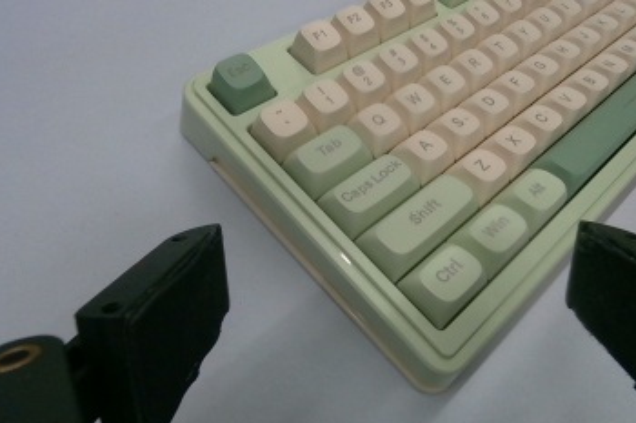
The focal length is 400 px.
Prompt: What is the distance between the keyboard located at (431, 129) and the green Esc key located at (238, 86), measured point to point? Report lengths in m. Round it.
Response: 0.07 metres.

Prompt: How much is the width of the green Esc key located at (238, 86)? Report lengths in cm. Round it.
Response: 2 centimetres.

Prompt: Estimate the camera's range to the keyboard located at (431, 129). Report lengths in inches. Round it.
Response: 6 inches.

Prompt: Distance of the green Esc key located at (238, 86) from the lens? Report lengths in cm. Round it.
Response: 14 centimetres.

